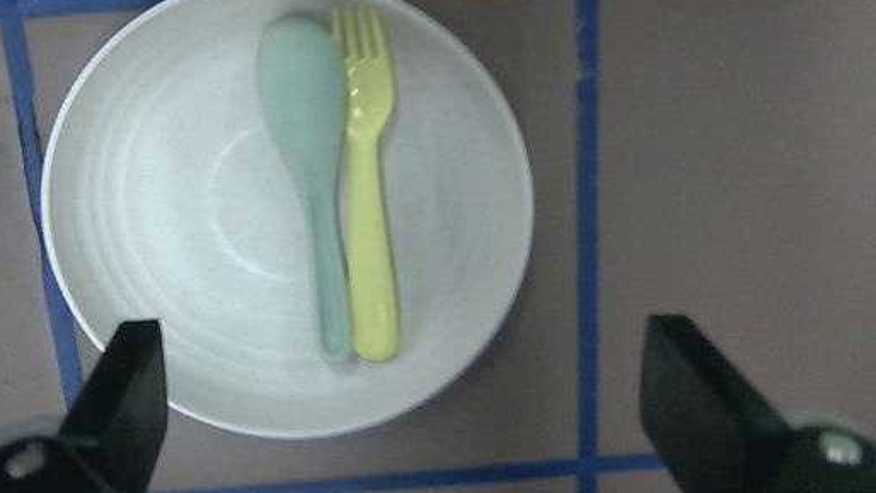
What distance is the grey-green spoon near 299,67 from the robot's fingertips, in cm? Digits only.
17.9
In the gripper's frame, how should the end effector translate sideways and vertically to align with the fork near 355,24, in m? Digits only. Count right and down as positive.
-0.011, -0.054
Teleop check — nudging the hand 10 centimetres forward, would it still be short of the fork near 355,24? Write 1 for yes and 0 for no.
1
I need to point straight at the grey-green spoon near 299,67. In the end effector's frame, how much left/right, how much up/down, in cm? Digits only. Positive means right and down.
-3.4, -3.7
